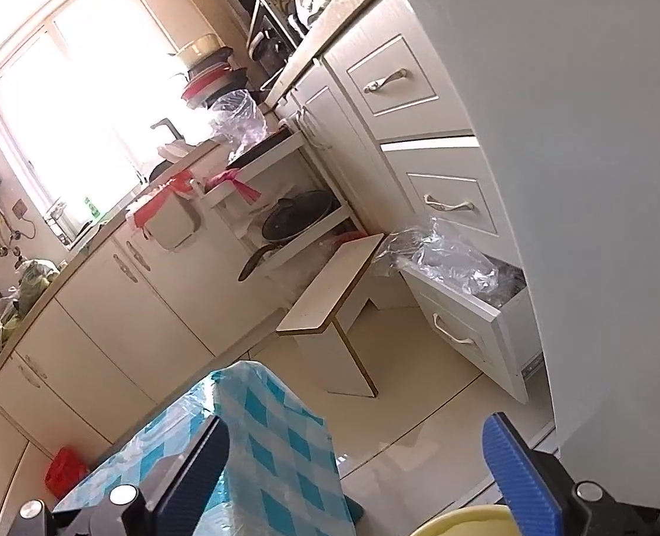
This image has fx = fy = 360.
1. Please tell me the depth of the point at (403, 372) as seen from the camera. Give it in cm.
~89.9 centimeters
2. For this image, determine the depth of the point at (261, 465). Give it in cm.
~39.2 centimeters
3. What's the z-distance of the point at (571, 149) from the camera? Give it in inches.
~5.4 inches
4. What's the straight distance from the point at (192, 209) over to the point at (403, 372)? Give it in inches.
~34.5 inches
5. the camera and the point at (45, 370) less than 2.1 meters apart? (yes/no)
yes
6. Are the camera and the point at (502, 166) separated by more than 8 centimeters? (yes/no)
yes
